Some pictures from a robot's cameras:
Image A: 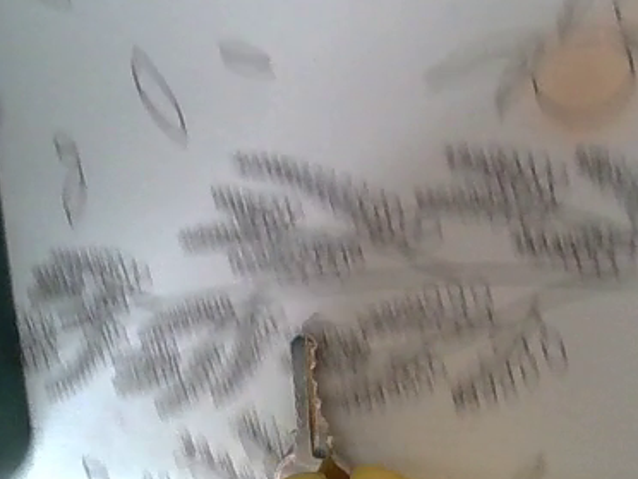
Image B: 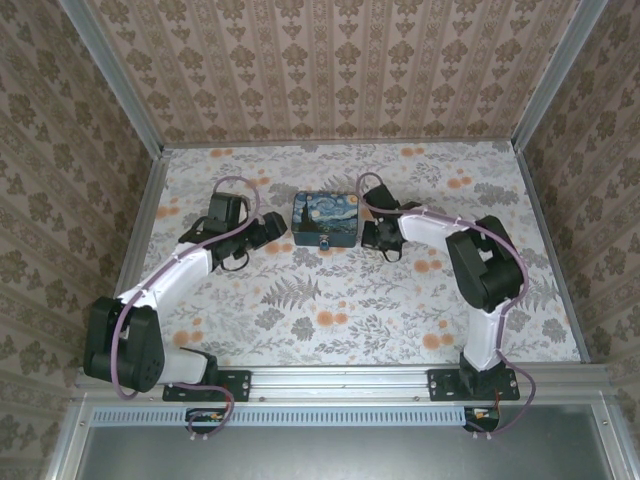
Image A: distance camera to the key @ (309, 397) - 92 mm
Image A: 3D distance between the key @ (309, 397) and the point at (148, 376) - 26 mm
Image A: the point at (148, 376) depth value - 100 mm
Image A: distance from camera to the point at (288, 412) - 96 mm
